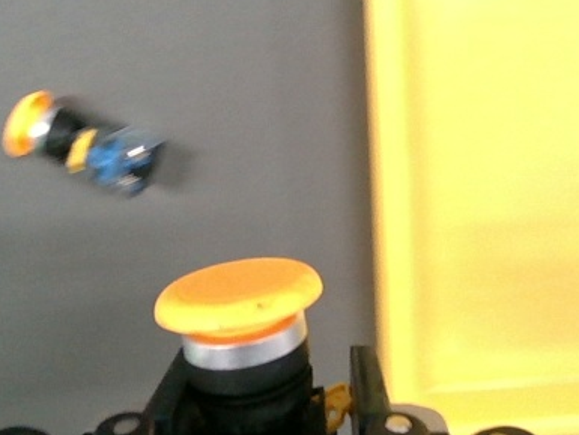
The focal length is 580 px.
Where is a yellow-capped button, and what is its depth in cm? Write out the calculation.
Location: (241, 300)
Edge pixels: (156, 311), (320, 291)
Size in pixels = sqrt((320 - 156)^2 + (311 - 291)^2) = 165 px
True size ≈ 3.8 cm
Depth = focal length * true size / size in pixels = 580 * 3.8 / 165 = 13.4 cm
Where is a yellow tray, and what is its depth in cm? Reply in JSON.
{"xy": [572, 29], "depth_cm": 34.1}
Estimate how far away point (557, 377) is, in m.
0.395
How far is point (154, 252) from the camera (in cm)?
37.2
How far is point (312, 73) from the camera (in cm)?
34.6
